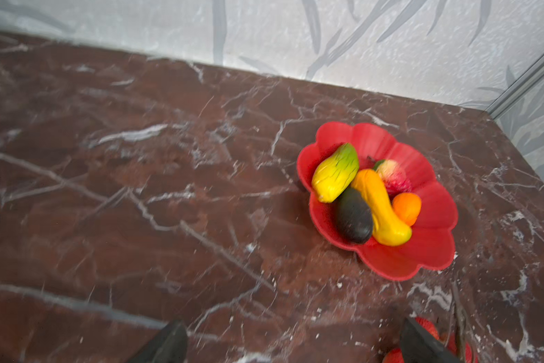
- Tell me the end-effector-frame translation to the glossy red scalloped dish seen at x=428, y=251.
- Right by 194 millimetres, then down by 119 millimetres, then forward by 198 millimetres
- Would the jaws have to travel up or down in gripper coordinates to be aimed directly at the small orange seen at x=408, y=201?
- Down
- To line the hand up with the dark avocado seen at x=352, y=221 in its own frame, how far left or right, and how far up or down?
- Right by 80 millimetres, then down by 69 millimetres
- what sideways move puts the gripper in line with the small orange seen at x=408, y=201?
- Right by 178 millimetres
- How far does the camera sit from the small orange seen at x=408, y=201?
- Approximately 351 millimetres
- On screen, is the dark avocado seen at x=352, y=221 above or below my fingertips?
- Above
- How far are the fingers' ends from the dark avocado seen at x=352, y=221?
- Approximately 220 millimetres
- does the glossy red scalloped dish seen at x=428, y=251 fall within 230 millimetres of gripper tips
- No
